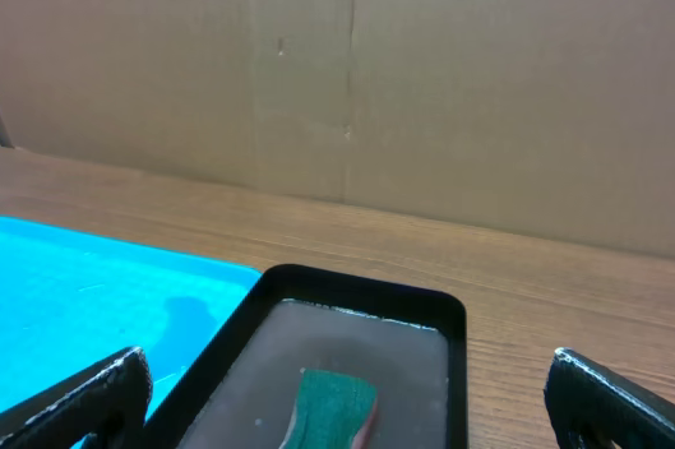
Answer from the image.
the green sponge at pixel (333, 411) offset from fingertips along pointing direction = 13 cm
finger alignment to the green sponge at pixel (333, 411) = left: 1 cm; down: 17 cm
